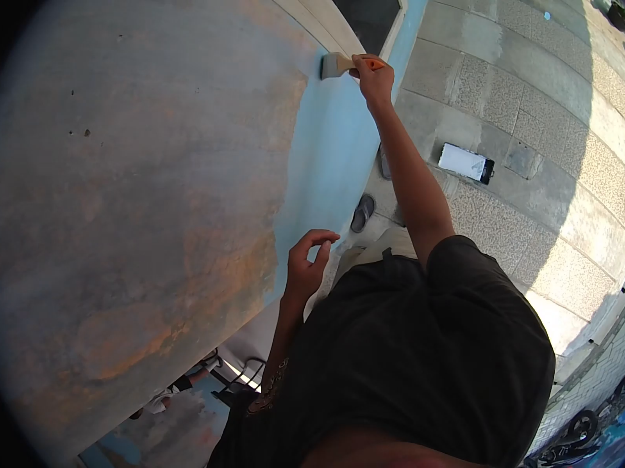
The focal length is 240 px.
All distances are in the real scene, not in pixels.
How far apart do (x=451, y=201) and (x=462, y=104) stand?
0.59 metres

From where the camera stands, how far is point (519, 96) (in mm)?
826

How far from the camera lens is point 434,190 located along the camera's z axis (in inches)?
14.77

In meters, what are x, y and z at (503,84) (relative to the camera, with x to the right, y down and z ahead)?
(1.108, -0.901, 0.869)

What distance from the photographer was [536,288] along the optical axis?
41.57 inches

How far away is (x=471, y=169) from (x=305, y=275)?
3.934 ft

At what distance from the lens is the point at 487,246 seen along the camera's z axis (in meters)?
1.20

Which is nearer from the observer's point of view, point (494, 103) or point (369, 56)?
point (369, 56)

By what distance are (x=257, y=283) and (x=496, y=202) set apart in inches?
52.35

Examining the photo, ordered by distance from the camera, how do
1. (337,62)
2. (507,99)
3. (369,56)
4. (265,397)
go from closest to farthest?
1. (265,397)
2. (369,56)
3. (337,62)
4. (507,99)

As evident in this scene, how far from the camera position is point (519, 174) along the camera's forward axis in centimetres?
97.9

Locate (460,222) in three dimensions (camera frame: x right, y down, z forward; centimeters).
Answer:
(87.5, -7.1, 123.7)

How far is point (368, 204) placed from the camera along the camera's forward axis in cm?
142.6

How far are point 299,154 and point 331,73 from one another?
231mm

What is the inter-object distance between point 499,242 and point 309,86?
4.529ft

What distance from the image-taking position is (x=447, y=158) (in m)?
1.13

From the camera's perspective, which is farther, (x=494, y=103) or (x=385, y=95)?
(x=494, y=103)

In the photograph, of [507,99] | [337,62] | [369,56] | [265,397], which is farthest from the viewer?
[507,99]

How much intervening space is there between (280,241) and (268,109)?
414 mm

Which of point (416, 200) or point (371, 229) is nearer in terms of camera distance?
point (416, 200)

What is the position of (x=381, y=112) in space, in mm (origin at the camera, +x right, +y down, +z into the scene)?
(124, -226, 393)

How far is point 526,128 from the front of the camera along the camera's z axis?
87.7 centimetres

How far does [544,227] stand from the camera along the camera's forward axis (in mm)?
958
